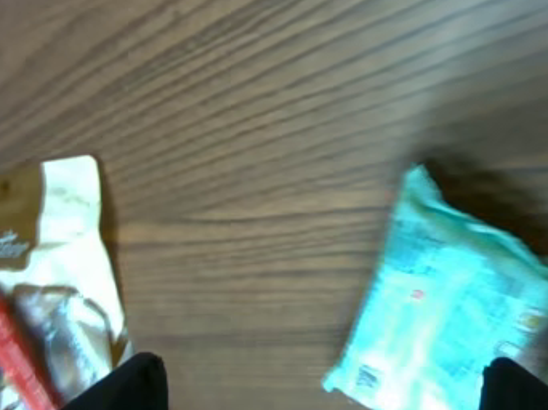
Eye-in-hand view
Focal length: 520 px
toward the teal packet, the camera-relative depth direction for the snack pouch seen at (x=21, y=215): closer
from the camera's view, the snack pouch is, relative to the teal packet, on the left.
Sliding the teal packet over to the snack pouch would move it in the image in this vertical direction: up.
